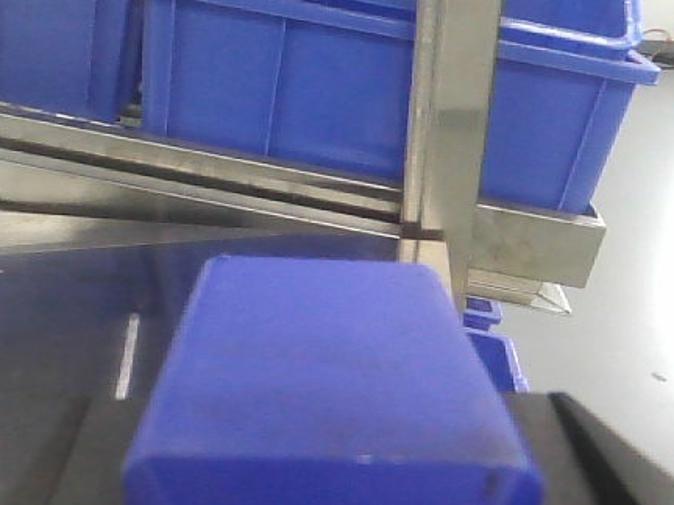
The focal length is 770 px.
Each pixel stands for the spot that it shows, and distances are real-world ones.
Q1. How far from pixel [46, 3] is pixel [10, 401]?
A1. 442 mm

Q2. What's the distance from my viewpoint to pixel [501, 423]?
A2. 82 mm

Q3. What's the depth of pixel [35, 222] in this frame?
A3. 676 mm

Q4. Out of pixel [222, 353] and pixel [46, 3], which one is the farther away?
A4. Pixel [46, 3]

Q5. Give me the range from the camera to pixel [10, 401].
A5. 452 mm

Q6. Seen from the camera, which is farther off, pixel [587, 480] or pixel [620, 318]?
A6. Pixel [620, 318]

